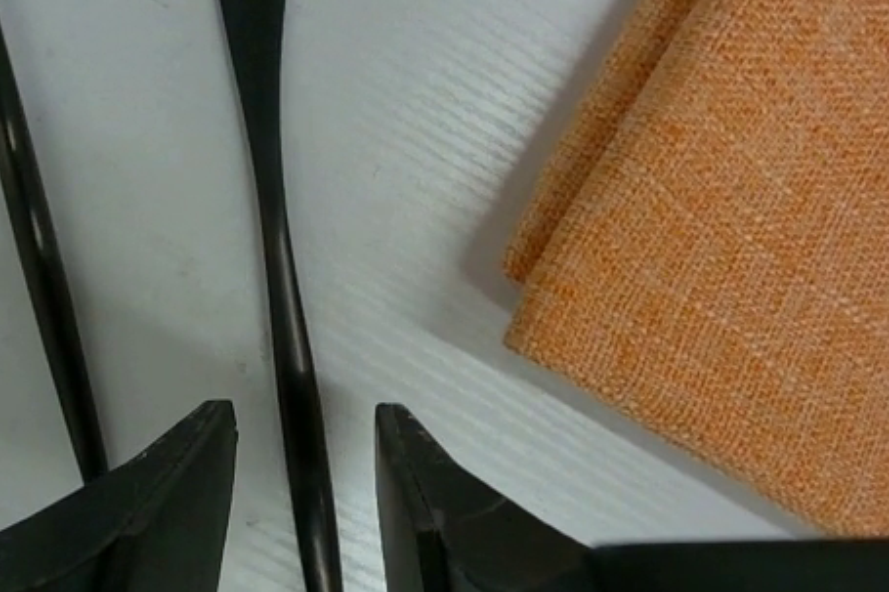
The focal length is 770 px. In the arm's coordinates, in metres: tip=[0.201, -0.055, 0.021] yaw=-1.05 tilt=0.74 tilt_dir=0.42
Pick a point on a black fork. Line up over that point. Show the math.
Black fork: at (18, 188)
Where the gripper would land: (312, 402)
Error right in the picture ≈ -0.057 m
Error up in the picture ≈ 0.045 m
Picture right, in the arm's axes = (cos(yaw), sin(yaw)) = (cos(-1.05), sin(-1.05)) = (0.498, -0.867)
Picture up, in the arm's axes = (-sin(yaw), cos(yaw)) = (0.867, 0.498)
Move = error right * picture right + error up * picture up = -0.057 * (0.498, -0.867) + 0.045 * (0.867, 0.498) = (0.011, 0.072) m
Target = tip + move = (0.201, -0.055) + (0.011, 0.072) = (0.212, 0.017) m
Length of the move = sqrt(0.011^2 + 0.072^2) = 0.073 m
Already lined up (within 0.02 m)? 0.073 >= 0.02, so no
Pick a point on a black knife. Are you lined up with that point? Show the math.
Black knife: at (282, 247)
Where the gripper would land: (312, 402)
Error right in the picture ≈ -0.006 m
Error up in the picture ≈ 0.033 m
Picture right, in the arm's axes = (cos(yaw), sin(yaw)) = (cos(-1.05), sin(-1.05)) = (0.498, -0.867)
Picture up, in the arm's axes = (-sin(yaw), cos(yaw)) = (0.867, 0.498)
Move = error right * picture right + error up * picture up = -0.006 * (0.498, -0.867) + 0.033 * (0.867, 0.498) = (0.026, 0.022) m
Target = tip + move = (0.201, -0.055) + (0.026, 0.022) = (0.227, -0.033) m
Length of the move = sqrt(0.026^2 + 0.022^2) = 0.034 m
Lined up (within 0.02 m)? 0.034 >= 0.02, so no
